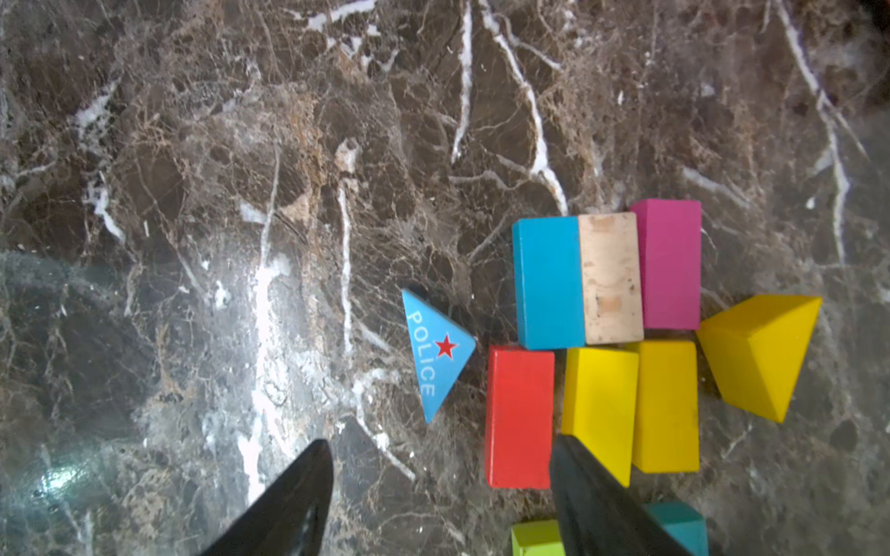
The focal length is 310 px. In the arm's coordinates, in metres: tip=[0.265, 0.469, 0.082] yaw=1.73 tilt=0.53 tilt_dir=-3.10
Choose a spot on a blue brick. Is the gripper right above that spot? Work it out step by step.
Blue brick: at (545, 238)
Spot straight below the gripper: (439, 407)
Gap right in the image ≈ 0.052 m
Gap up in the image ≈ 0.071 m
Image right, in the arm's axes = (cos(yaw), sin(yaw)) = (cos(1.73), sin(1.73)) = (-0.159, 0.987)
Image up, in the arm's axes = (-sin(yaw), cos(yaw)) = (-0.987, -0.159)
Move = gap right × image right + gap up × image up = 0.052 × (-0.159, 0.987) + 0.071 × (-0.987, -0.159) = (-0.078, 0.040) m
New position = tip + move = (0.265, 0.469) + (-0.078, 0.040) = (0.187, 0.509) m
Length of the move = √((-0.078)² + 0.040²) = 0.088 m
Lined up (within 0.02 m)? 0.088 ≥ 0.02, so no
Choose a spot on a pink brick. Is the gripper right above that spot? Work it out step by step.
Pink brick: at (669, 221)
Spot straight below the gripper: (439, 407)
Gap right in the image ≈ 0.114 m
Gap up in the image ≈ 0.080 m
Image right, in the arm's axes = (cos(yaw), sin(yaw)) = (cos(1.73), sin(1.73)) = (-0.159, 0.987)
Image up, in the arm's axes = (-sin(yaw), cos(yaw)) = (-0.987, -0.159)
Move = gap right × image right + gap up × image up = 0.114 × (-0.159, 0.987) + 0.080 × (-0.987, -0.159) = (-0.097, 0.100) m
New position = tip + move = (0.265, 0.469) + (-0.097, 0.100) = (0.168, 0.569) m
Length of the move = √((-0.097)² + 0.100²) = 0.139 m
Lined up (within 0.02 m)? 0.139 ≥ 0.02, so no
